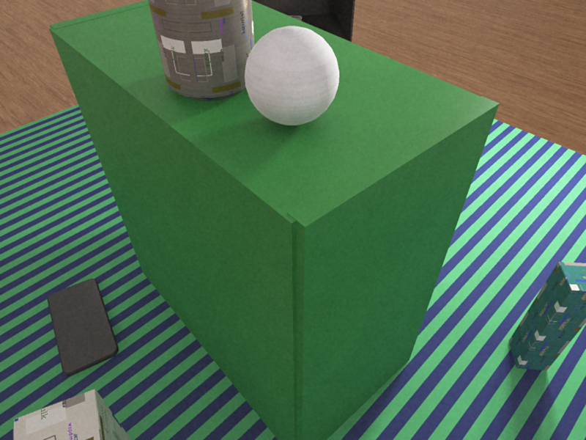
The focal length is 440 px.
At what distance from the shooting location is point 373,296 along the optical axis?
0.395 meters

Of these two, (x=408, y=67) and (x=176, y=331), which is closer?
(x=408, y=67)

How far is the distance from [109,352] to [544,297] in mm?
594

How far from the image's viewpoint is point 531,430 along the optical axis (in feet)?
1.859

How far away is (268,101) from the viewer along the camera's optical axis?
297mm

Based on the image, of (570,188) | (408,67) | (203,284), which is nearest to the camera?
(408,67)

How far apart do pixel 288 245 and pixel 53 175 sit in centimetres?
85.0

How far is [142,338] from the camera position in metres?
0.666

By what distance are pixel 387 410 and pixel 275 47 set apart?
489 mm

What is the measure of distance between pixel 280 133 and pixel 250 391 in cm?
36.2

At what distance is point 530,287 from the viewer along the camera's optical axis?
72.8 cm

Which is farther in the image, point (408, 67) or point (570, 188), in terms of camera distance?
point (570, 188)

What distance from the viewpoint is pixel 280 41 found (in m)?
0.287

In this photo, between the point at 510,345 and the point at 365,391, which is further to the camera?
the point at 510,345

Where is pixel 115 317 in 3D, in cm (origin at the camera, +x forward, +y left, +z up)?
(69.2, 27.6, -15.2)

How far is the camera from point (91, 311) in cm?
69.1

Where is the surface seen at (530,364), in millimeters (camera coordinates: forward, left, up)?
(617, -330, -201)

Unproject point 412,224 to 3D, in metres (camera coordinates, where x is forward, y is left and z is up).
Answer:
(0.365, -0.098, -0.003)

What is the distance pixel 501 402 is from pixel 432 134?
0.445 m

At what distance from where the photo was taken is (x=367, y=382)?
21.41 inches

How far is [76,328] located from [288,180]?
0.536m

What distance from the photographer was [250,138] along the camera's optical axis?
0.320m

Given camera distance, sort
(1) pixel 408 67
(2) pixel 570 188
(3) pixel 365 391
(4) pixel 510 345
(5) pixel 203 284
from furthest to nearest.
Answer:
(2) pixel 570 188, (4) pixel 510 345, (3) pixel 365 391, (5) pixel 203 284, (1) pixel 408 67
